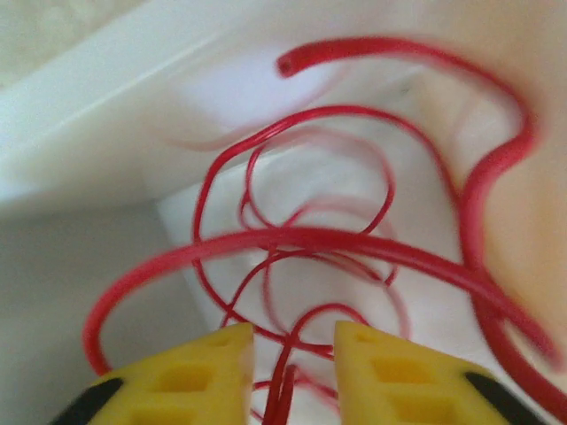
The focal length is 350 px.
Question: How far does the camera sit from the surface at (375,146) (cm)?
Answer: 10.7

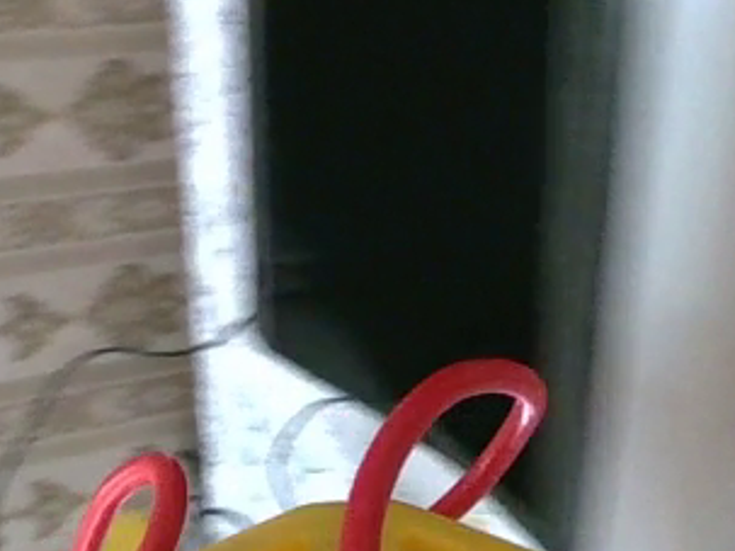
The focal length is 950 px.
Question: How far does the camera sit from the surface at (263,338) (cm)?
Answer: 21.2

